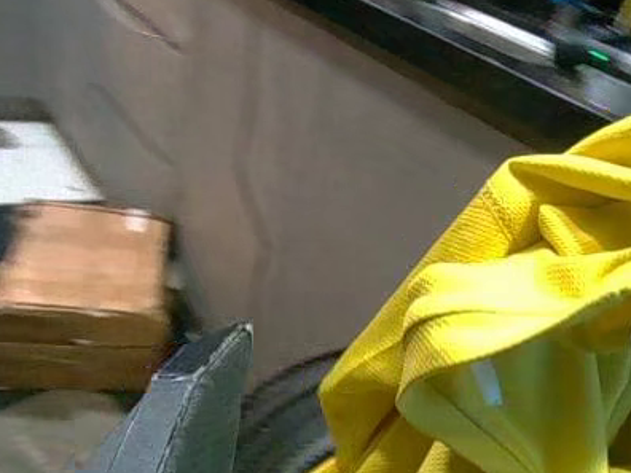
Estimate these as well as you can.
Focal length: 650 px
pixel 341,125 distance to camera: 915 millimeters
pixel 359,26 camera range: 867 millimeters
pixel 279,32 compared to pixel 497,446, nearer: pixel 497,446
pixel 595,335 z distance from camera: 132 millimeters
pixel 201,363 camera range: 93 millimeters
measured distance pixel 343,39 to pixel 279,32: 149 millimeters
